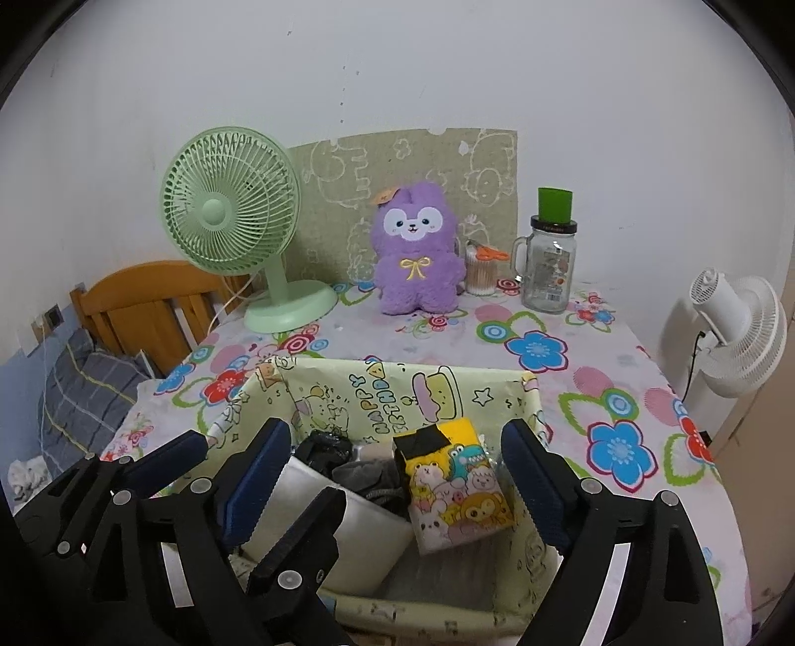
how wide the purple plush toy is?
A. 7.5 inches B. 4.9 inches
B. 4.9 inches
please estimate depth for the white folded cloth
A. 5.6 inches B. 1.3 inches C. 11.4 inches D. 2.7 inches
A. 5.6 inches
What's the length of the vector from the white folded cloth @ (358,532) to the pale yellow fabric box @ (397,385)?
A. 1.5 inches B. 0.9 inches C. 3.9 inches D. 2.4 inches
C. 3.9 inches
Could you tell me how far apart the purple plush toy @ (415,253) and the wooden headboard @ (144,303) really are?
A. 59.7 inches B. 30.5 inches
B. 30.5 inches
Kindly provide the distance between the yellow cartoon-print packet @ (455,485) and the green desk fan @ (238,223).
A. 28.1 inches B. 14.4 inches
B. 14.4 inches
